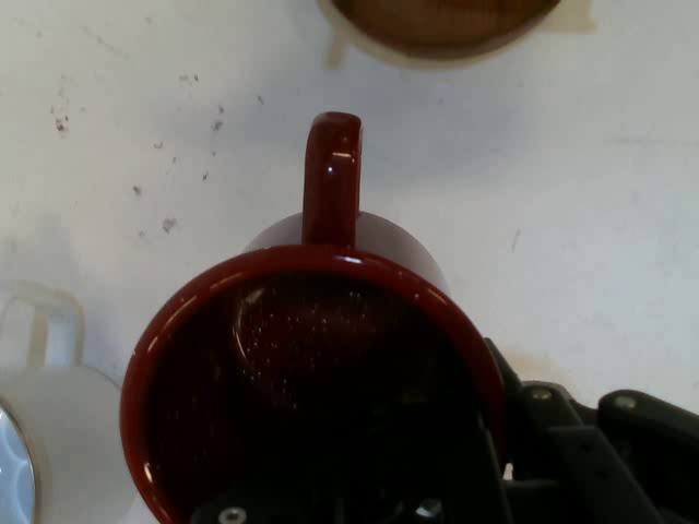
As the crow flies, the pale mug at [45, 437] to the point at [60, 498] is 25 mm.
Out of the point at [416, 83] and the pale mug at [45, 437], the one further from the camera is the point at [416, 83].
A string stretched from the point at [28, 21] to the point at [293, 109] would measure 177 mm.
Going straight from the point at [143, 102] to the point at [416, 83] covers 155 mm.
Seen from the camera, the point at [60, 498] lies at a depth of 270 mm.
The point at [28, 21] lies at roughly 399 mm from the camera.
Seen from the camera, the point at [405, 135] lies at a depth of 346 mm.
